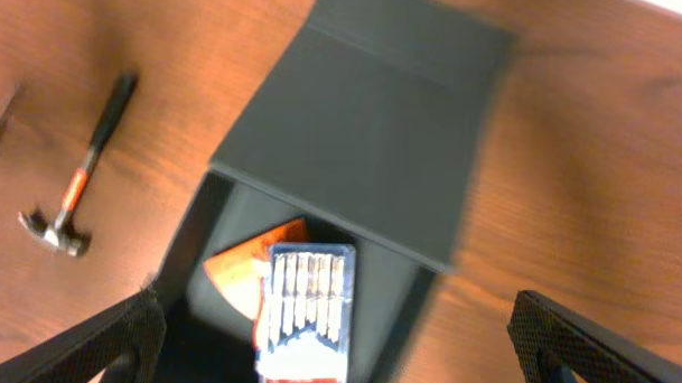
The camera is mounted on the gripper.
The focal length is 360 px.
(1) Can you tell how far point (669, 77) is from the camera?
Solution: Around 0.362 metres.
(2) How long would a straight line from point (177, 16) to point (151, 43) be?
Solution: Around 0.037 metres.
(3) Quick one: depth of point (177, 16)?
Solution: Around 0.357 metres.
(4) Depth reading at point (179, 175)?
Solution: Around 0.352 metres.
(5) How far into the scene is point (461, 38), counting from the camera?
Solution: Around 0.360 metres.
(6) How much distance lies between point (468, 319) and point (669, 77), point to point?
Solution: Around 0.311 metres.
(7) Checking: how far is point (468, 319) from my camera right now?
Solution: Around 0.352 metres.
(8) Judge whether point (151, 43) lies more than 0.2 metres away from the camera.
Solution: Yes.
